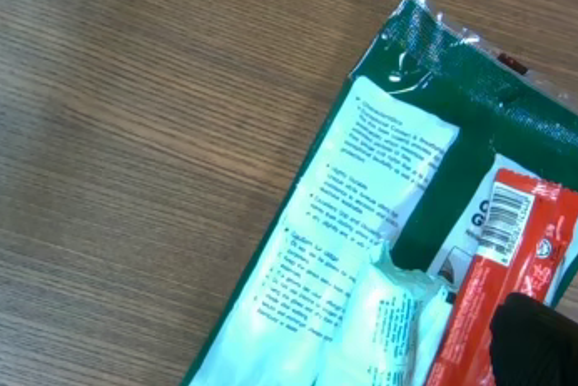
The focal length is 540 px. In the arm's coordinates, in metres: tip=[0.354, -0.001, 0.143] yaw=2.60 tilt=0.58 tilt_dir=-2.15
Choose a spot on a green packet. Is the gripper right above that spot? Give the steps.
Green packet: at (445, 116)
Where the gripper would land: (203, 253)
Gap right in the picture ≈ 0.108 m
Gap up in the picture ≈ 0.063 m
Picture right, in the arm's axes = (cos(yaw), sin(yaw)) = (cos(2.60), sin(2.60)) = (-0.857, 0.516)
Picture up, in the arm's axes = (-sin(yaw), cos(yaw)) = (-0.516, -0.857)
Move = gap right × picture right + gap up × picture up = 0.108 × (-0.857, 0.516) + 0.063 × (-0.516, -0.857) = (-0.125, 0.002) m
Goal = tip + move = (0.354, -0.001) + (-0.125, 0.002) = (0.229, 0.001) m
Distance to move = √((-0.125)² + 0.002²) = 0.125 m
Lined up (within 0.02 m)? 0.125 ≥ 0.02, so no
